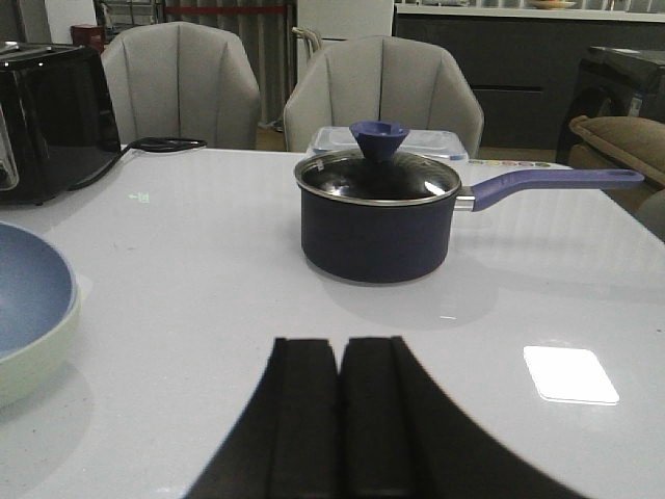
[INFO] long handle (x, y): (551,182)
